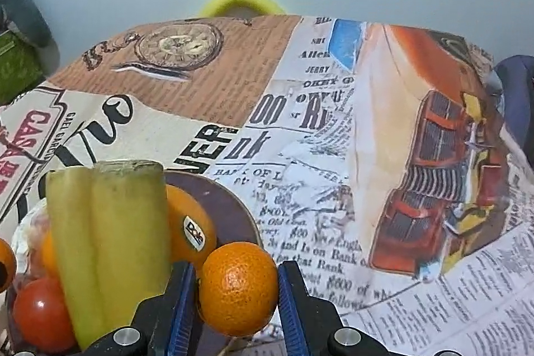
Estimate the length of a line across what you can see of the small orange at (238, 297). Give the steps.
True size: about 3.2 cm
Endpoints: (238, 241), (238, 336)
Size in pixels = 336 - 241 = 95 px
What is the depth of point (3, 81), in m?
1.214
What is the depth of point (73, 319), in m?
0.170
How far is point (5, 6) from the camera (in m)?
1.108
